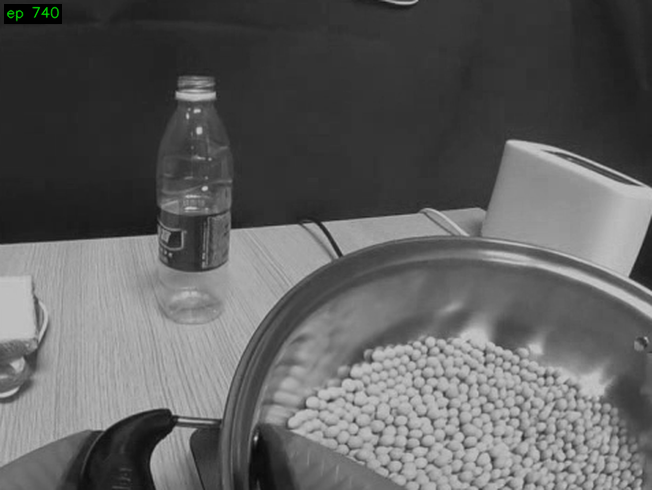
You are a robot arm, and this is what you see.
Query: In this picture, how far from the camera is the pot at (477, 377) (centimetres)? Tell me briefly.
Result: 22.3 centimeters from the camera.
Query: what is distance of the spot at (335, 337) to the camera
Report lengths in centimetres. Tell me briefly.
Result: Roughly 19.8 centimeters.
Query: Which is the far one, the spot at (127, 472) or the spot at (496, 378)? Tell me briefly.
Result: The spot at (496, 378) is the farther one.
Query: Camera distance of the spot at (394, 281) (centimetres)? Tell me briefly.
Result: Maybe 21.4 centimeters.
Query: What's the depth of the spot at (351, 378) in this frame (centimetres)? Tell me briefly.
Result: I'd estimate 20.4 centimeters.
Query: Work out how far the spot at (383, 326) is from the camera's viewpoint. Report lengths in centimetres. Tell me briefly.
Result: Somewhere near 22.2 centimeters.
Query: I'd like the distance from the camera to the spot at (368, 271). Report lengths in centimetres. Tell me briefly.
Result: It's roughly 20.2 centimeters from the lens.
